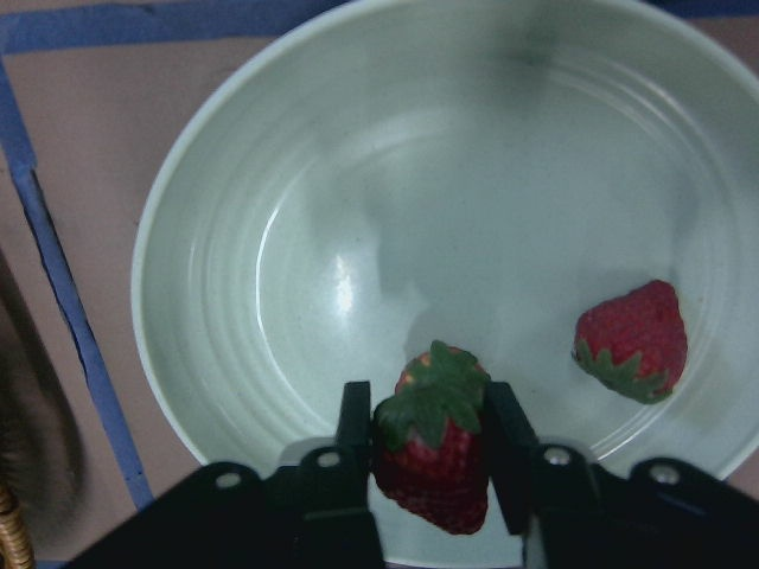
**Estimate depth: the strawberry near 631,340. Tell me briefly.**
0.154 meters.

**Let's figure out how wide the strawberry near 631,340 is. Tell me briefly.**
About 0.029 meters across.

